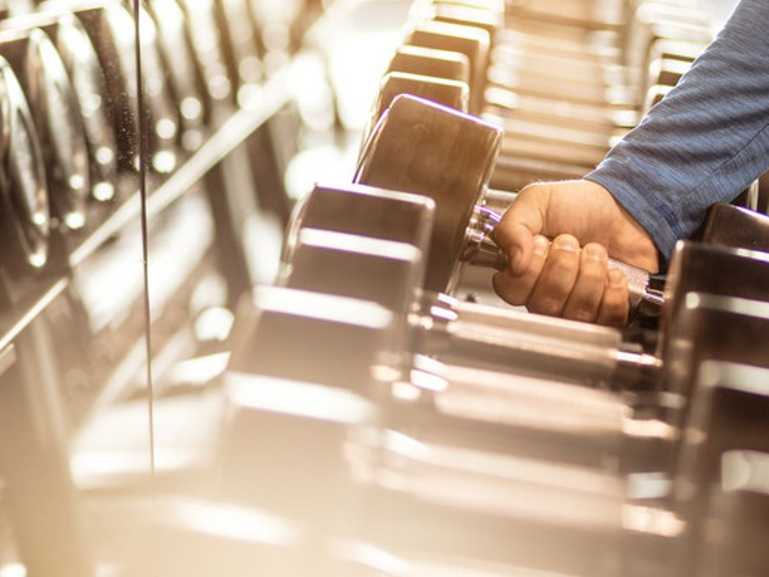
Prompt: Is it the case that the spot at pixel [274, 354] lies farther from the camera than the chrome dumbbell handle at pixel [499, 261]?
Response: Nope.

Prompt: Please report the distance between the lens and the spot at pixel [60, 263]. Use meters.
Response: From the viewpoint of this photo, the spot at pixel [60, 263] is 1.66 m away.

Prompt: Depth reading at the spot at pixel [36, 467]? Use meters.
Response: Relative to the camera, the spot at pixel [36, 467] sits at a depth of 1.70 m.

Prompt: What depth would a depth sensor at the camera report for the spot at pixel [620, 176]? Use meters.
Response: The depth of the spot at pixel [620, 176] is 1.24 m.

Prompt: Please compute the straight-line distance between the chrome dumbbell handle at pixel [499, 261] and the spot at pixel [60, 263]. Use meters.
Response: Straight-line distance, the chrome dumbbell handle at pixel [499, 261] to the spot at pixel [60, 263]: 0.56 m.

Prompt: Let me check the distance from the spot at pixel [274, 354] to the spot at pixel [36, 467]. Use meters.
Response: The segment joining the spot at pixel [274, 354] and the spot at pixel [36, 467] has a length of 0.82 m.

